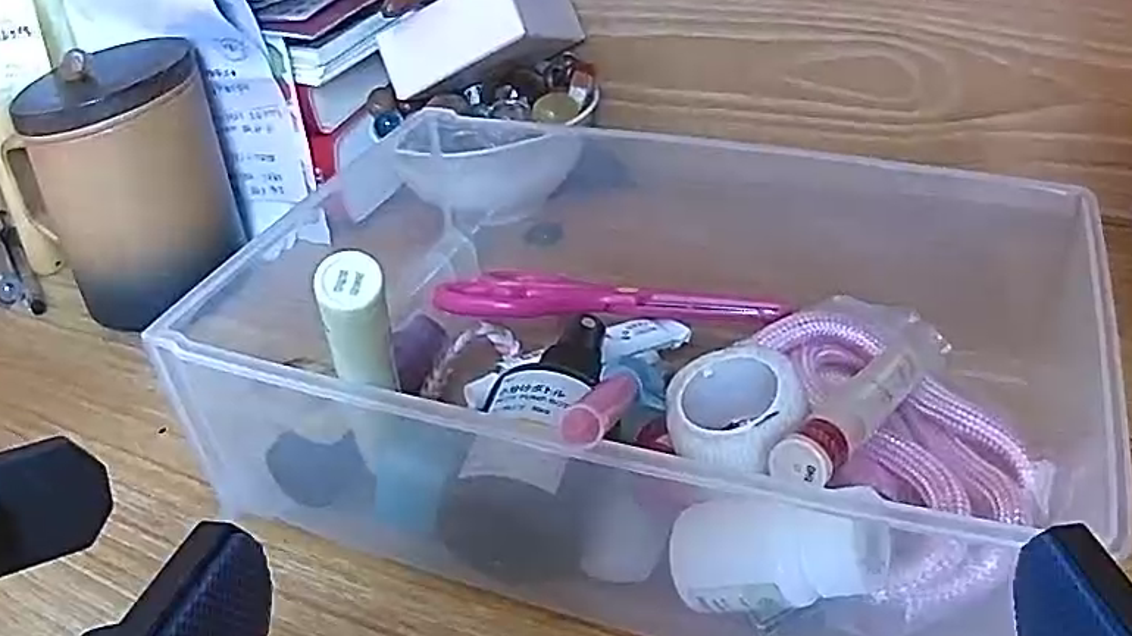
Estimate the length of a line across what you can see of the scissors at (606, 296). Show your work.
Actual span ≈ 12.4 cm
Edges: (432, 293), (760, 300)
Span in the image = √((760 − 432)² + (300 − 293)²) = 328 px
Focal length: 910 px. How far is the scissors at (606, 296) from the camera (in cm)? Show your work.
Depth = focal length × actual span ÷ span in the image = 910 × 12.4 ÷ 328 = 34.4 cm
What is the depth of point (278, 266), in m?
0.28
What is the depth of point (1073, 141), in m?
0.39
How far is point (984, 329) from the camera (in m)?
0.32
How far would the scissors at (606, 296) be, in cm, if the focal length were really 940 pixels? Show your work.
Depth = focal length × actual span ÷ span in the image = 940 × 12.4 ÷ 328 = 35.5 cm
